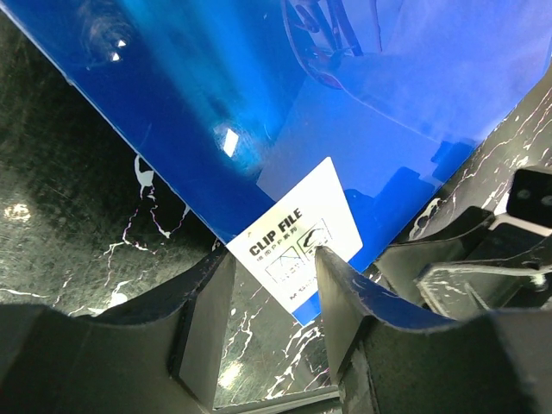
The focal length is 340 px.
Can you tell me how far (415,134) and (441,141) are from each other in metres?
0.027

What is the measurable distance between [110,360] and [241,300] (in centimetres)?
13.1

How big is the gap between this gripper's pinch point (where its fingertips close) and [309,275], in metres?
0.027

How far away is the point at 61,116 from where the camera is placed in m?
0.089

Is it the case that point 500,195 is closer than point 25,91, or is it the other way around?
point 25,91

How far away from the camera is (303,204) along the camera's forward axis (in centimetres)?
14.4

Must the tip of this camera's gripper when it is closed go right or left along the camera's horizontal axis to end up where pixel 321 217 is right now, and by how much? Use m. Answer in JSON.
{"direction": "right", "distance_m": 0.022}

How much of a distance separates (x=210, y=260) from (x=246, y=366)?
12.6 centimetres

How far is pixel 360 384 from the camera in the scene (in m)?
0.077

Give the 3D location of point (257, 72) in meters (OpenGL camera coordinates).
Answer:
(-0.006, 0.044, -0.107)

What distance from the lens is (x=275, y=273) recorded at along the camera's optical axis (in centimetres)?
15.2

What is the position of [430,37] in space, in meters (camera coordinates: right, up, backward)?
(0.069, 0.078, -0.150)

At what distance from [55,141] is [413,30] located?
141 millimetres

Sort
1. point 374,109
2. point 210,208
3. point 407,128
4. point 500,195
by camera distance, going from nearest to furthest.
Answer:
point 210,208
point 374,109
point 407,128
point 500,195

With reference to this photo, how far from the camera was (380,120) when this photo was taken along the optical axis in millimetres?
156

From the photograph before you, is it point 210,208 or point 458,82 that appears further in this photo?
point 458,82

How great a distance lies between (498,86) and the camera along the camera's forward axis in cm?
20.2

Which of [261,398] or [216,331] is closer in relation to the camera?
[216,331]

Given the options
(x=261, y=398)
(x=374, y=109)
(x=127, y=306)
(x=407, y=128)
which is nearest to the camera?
(x=127, y=306)

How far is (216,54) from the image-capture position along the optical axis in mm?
96

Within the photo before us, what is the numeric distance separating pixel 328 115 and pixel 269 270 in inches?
2.77

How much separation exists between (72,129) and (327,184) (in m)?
0.098

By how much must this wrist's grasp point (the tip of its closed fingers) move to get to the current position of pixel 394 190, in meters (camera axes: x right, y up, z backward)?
(0.068, 0.030, -0.039)

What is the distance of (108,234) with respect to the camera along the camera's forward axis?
11.4 cm

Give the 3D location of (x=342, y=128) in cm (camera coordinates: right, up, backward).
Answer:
(2.8, 3.5, -14.3)

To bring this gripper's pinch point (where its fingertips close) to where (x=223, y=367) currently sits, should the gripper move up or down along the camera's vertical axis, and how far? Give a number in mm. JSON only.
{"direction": "down", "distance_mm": 75}

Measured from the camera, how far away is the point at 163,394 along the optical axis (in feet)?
0.221
